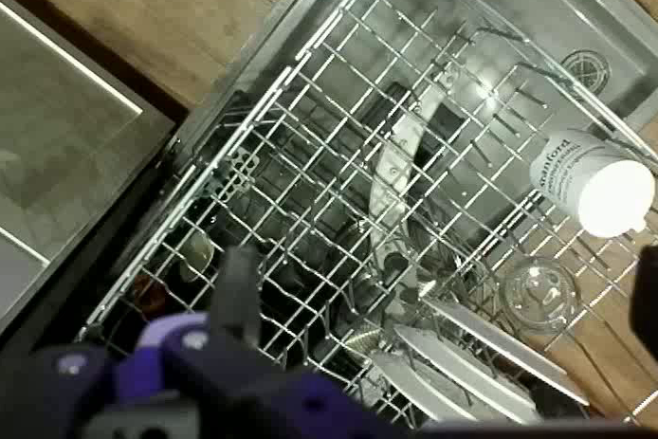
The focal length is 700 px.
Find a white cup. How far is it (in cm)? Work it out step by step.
Position in the image: (588, 174)
Edge pixels: (542, 151), (644, 216)
Size in pixels = √((644 − 542)² + (216 − 151)²) = 121 px
True size ≈ 11.8 cm
Depth = focal length × true size / size in pixels = 700 × 11.8 / 121 = 68.3 cm
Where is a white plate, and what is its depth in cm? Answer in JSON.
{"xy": [525, 356], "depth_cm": 65.7}
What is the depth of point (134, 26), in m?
1.308
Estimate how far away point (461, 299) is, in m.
0.758
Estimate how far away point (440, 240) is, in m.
0.766
